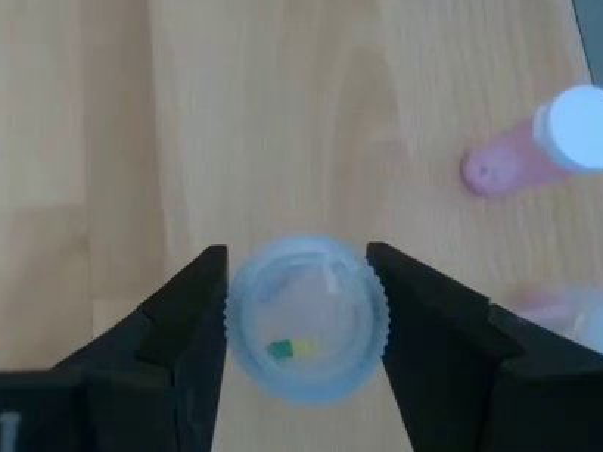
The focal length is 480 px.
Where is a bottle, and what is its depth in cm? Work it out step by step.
Pixel: (305, 317)
Edges: (307, 236), (307, 402)
Span in pixels = 402 - 236 = 166 px
Real span ≈ 3.0 cm
Distance = focal length × real span / span in pixels = 480 × 3.0 / 166 = 8.7 cm
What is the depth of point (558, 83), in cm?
21.7
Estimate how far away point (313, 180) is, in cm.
20.3
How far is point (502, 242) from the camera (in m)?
0.202
